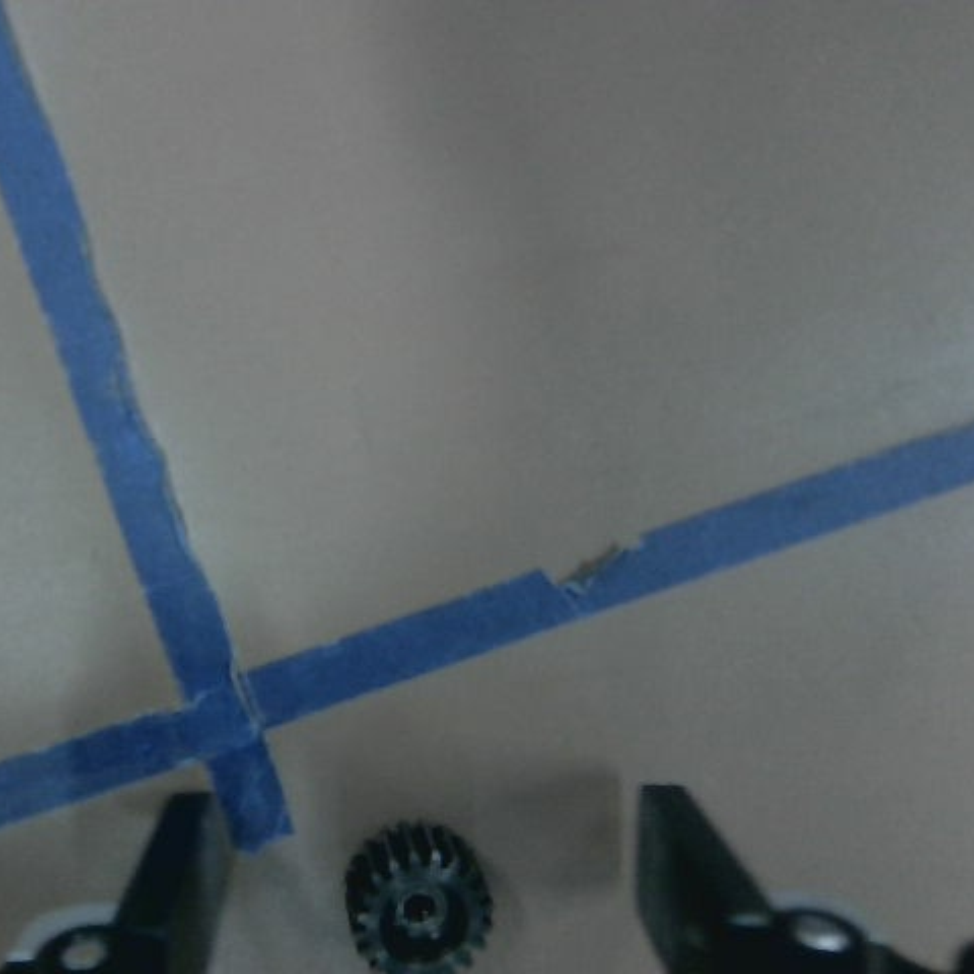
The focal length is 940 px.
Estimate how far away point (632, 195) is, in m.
0.144
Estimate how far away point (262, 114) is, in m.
0.138
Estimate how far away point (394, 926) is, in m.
0.147
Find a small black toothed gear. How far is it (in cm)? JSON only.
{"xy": [416, 887], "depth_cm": 14.7}
